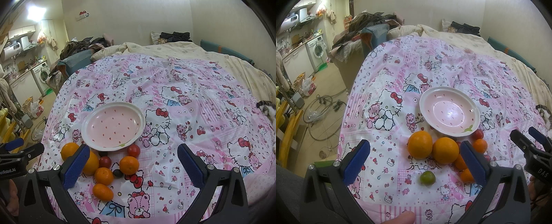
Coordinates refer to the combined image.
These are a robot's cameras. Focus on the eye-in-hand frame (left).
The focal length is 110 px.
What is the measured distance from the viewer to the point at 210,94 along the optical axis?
35.6 centimetres

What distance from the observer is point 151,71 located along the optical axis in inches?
21.20

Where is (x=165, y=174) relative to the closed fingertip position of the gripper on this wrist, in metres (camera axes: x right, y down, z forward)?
(0.063, 0.088, 0.059)

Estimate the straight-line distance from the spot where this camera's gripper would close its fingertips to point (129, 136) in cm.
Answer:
17.3

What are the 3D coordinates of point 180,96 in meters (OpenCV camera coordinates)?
(0.180, -0.071, 0.382)

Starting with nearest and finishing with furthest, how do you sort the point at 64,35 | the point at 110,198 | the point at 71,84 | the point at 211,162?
the point at 110,198, the point at 211,162, the point at 71,84, the point at 64,35

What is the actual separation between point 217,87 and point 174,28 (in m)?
1.428

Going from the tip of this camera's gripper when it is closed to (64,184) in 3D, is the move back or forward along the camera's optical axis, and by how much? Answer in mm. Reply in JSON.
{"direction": "back", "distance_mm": 75}

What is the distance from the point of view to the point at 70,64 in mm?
488

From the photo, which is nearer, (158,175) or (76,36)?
(158,175)

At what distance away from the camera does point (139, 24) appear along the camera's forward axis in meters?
1.161

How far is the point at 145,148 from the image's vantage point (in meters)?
0.258

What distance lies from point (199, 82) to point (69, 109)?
0.591 metres

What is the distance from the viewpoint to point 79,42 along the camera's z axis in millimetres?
739

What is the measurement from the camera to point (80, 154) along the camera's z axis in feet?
0.296

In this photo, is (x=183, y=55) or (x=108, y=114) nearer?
(x=108, y=114)

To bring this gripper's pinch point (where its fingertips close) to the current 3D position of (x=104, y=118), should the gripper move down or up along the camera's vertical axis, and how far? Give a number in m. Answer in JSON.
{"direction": "up", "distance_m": 0.024}

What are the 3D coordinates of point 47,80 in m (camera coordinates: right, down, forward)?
(-0.777, -0.305, 0.680)

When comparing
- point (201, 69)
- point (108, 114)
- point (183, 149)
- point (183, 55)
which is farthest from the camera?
point (183, 55)

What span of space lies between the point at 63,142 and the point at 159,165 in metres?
0.290

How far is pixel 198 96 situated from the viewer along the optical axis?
1.117ft

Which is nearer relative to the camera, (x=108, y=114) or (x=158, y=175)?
(x=158, y=175)

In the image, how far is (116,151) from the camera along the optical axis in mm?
265

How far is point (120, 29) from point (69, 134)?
1.594 meters

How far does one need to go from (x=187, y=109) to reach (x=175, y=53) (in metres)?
0.886

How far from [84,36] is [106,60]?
109.9 cm

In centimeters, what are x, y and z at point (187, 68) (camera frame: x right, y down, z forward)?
(33.3, -29.2, 55.8)
